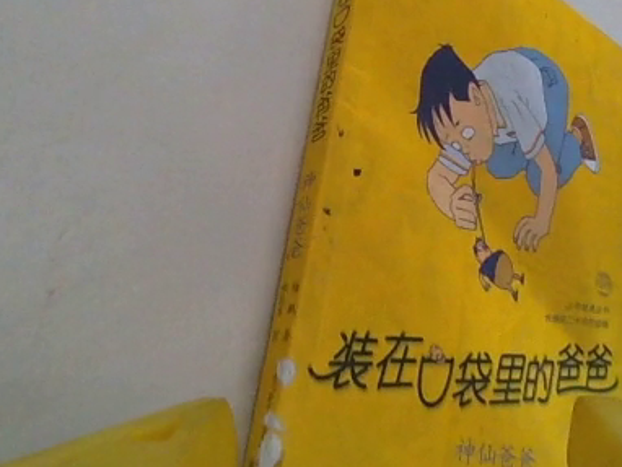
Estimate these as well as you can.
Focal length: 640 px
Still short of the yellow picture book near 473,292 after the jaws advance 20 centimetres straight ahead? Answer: No
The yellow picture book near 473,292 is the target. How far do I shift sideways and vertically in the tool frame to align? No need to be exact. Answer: 2 centimetres right, 4 centimetres down
